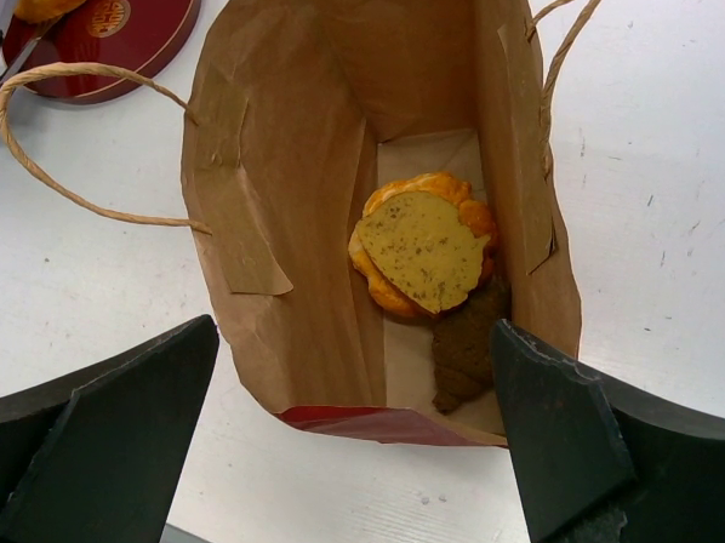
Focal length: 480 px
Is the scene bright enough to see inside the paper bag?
Yes, the inside of the bag is a bit shaded, but the items in it can still be seen clearly.
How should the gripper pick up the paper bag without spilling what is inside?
Lift it gently and keep it upright, holding it by its twisted handles.
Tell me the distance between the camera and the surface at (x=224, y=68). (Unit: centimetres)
Approx. 29.1 cm.
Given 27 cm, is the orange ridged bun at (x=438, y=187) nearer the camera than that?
No.
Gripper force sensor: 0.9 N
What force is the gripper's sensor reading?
The gripper force sensor reads 0.9 N.
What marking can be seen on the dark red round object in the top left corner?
It has a round gold emblem on it.
